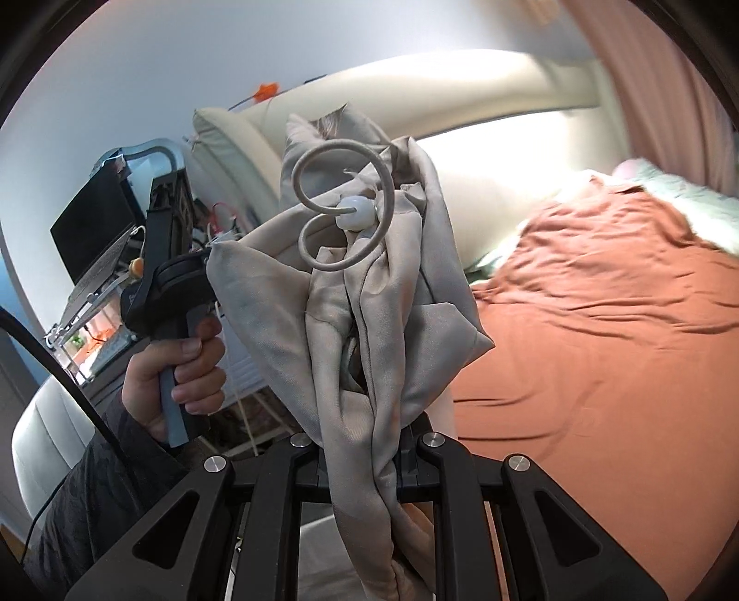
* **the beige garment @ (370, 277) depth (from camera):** 3.5 in
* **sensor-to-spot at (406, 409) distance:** 3.4 in
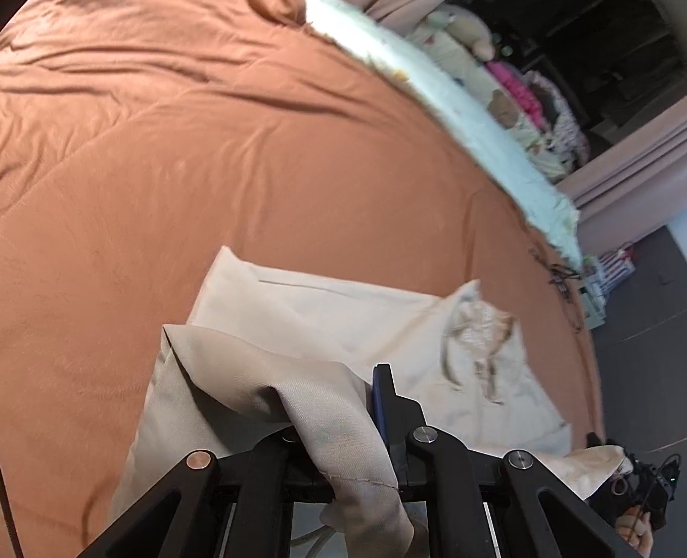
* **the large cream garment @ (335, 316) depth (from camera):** 10.0 in
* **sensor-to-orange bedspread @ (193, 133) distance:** 10.5 in
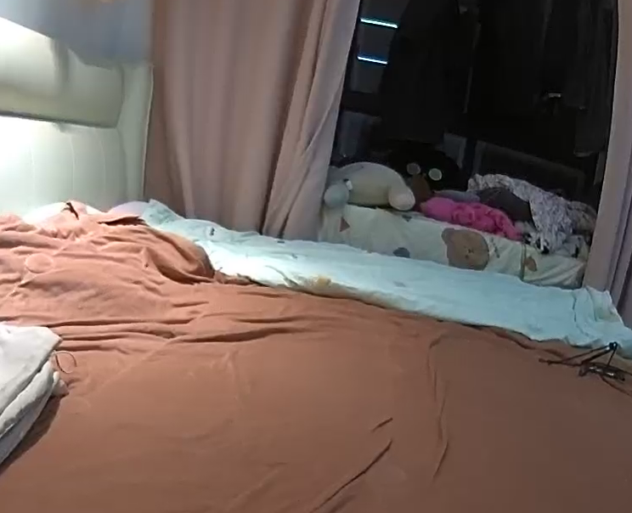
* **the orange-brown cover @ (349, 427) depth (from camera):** 24.8 in
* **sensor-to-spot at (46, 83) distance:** 49.3 in
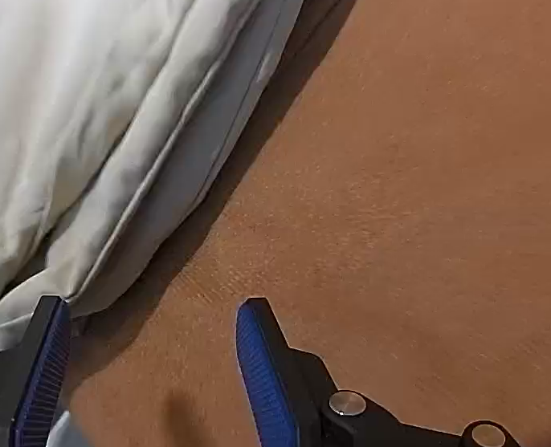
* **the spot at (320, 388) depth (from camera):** 3.7 in
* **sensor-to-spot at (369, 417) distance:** 3.2 in
